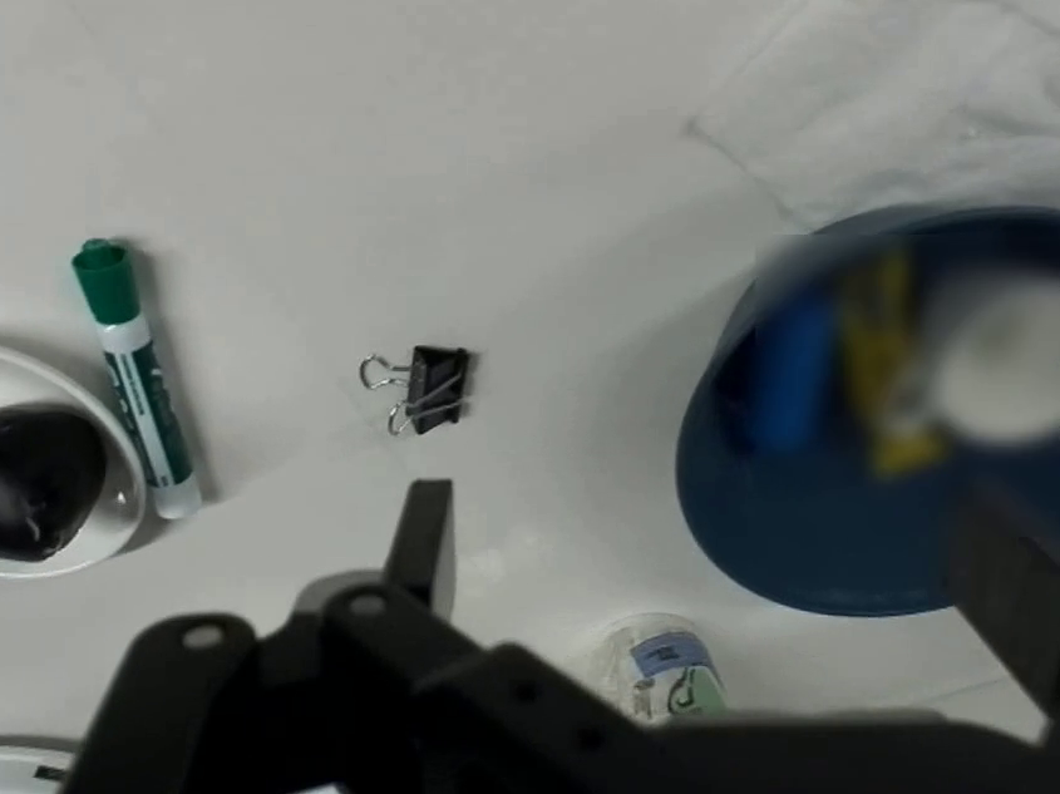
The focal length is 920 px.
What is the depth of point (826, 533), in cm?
36.3
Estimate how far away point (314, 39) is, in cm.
28.4
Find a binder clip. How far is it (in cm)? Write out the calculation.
Location: (429, 378)
Endpoints: (413, 350), (420, 433)
Size in the image = √((420 - 413)² + (433 - 350)²) = 83 px
Physical size ≈ 3.3 cm
Distance from the camera = focal length × physical size / size in the image = 920 × 3.3 / 83 = 36.6 cm
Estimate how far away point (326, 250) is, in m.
0.327
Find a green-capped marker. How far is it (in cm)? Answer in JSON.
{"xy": [100, 265], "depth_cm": 31.0}
